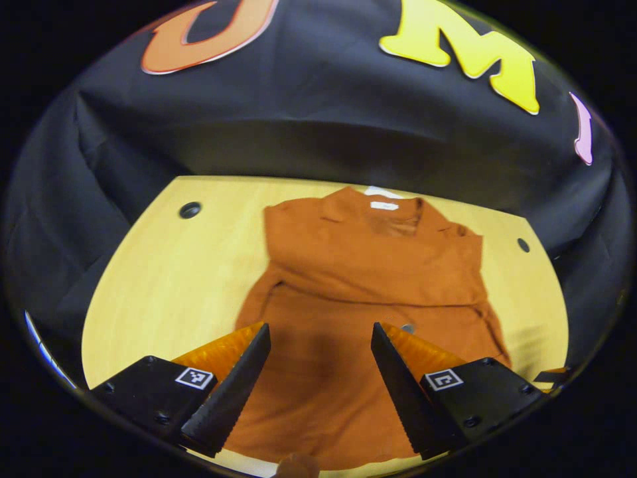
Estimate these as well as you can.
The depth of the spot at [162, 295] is 0.270 m.
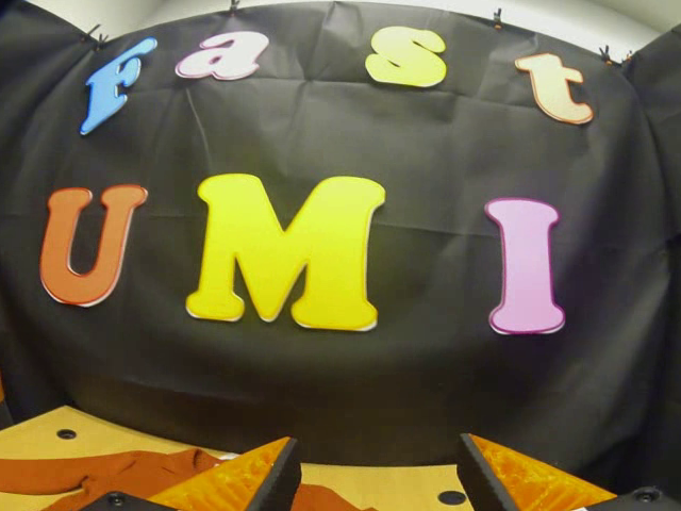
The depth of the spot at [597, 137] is 0.551 m.
